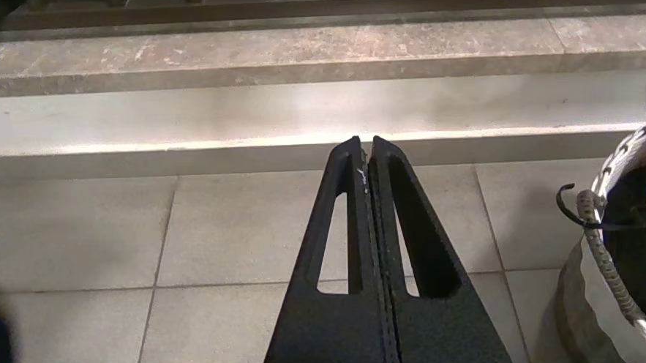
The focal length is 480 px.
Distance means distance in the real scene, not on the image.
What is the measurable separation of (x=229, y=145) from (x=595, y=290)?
24.60 inches

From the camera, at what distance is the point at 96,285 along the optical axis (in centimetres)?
80.8

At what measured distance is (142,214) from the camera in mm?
891

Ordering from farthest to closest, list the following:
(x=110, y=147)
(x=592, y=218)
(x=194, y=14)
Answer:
(x=110, y=147) > (x=194, y=14) > (x=592, y=218)

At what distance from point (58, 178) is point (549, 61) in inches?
35.94

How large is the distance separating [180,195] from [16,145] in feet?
1.021

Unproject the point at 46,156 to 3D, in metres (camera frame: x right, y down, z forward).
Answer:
(-0.519, -0.047, 0.891)

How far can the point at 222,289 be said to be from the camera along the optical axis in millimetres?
795

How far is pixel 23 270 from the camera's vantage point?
832 mm

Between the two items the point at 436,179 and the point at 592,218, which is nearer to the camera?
the point at 592,218

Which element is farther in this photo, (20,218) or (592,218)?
(20,218)

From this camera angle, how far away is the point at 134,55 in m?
0.745

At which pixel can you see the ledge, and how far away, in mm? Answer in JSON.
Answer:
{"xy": [366, 49], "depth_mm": 741}

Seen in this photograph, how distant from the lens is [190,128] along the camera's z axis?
0.861 m

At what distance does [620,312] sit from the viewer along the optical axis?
0.454 meters

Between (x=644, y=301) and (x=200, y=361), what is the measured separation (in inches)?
23.03

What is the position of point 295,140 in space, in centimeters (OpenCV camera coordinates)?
(-5.2, -7.7, 88.7)

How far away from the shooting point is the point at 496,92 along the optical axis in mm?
819

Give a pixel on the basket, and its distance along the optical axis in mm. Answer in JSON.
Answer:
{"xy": [607, 284], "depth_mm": 465}
